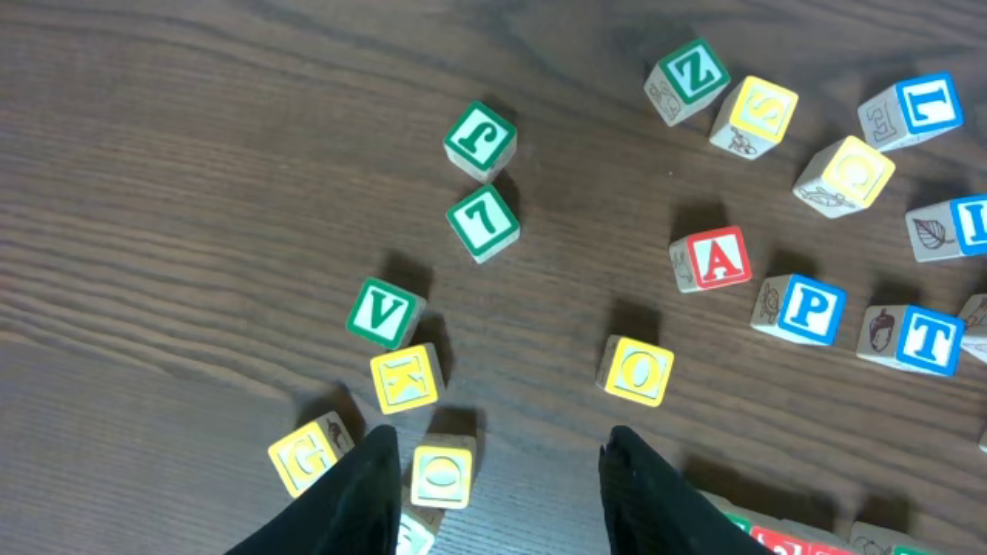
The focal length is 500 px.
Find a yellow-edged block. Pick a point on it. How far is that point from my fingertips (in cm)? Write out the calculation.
Where the fingertips would meet: at (492, 455), depth ≈ 9.5 cm
Yellow-edged block: at (409, 386), depth ≈ 25.9 cm
Forward = object depth − fingertip depth = 25.9 − 9.5 = 16.4 cm
Right of the fingertips ≈ -4.4 cm
Down from the fingertips ≈ 2.2 cm
Distance = √(forward² + right² + down²) = √(16.4² + (-4.4)² + 2.2²) = 17.1 cm
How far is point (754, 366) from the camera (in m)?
0.285
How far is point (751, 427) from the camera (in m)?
0.282
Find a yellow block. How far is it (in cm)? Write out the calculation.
Location: (765, 102)
Opposite edges: (737, 98), (790, 119)
Span in the image = √((790 − 737)² + (119 − 98)²) = 57 px
True span ≈ 3.0 cm
Distance from the camera = focal length × true span ÷ span in the image = 500 × 3.0 ÷ 57 = 26.3 cm
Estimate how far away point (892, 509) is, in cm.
27.7
